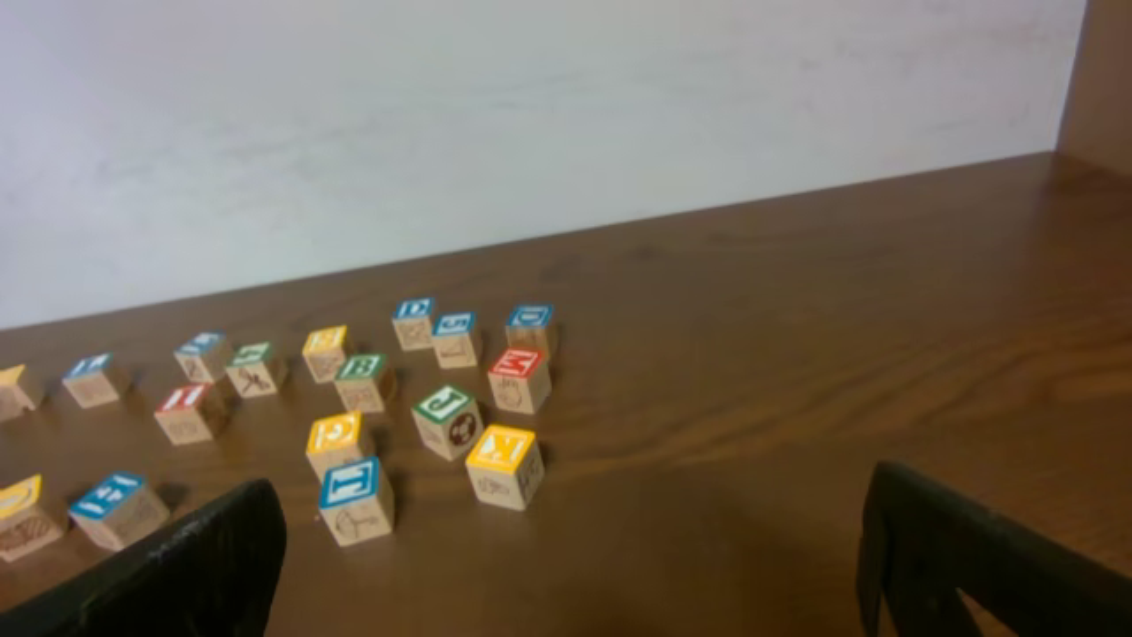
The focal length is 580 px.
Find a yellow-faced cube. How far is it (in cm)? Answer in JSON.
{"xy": [328, 347], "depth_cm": 43.1}
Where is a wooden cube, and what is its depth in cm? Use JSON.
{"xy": [504, 459], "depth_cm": 30.1}
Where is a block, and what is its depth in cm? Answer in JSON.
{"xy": [119, 512], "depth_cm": 31.8}
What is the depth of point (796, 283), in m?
0.46
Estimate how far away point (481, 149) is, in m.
0.57
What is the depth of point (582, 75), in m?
0.54
